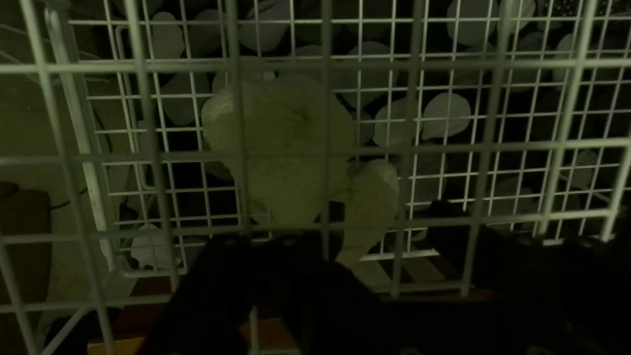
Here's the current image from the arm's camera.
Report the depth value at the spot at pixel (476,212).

Roughly 14.2 centimetres from the viewpoint.

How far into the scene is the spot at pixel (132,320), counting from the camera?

53.0 centimetres.

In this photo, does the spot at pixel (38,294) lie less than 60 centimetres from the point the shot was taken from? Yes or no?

no

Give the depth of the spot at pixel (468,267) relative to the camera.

Roughly 14.4 centimetres from the viewpoint.

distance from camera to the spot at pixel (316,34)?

Roughly 51.0 centimetres.

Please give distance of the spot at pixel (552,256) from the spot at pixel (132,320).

Close to 57.0 centimetres.

